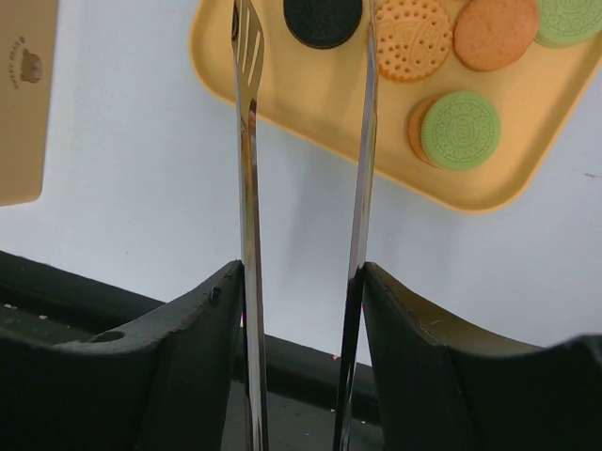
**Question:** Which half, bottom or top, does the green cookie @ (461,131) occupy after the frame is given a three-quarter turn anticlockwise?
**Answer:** Bottom

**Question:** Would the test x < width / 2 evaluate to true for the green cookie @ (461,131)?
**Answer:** No

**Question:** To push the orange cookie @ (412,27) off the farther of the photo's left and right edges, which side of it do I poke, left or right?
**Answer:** Right

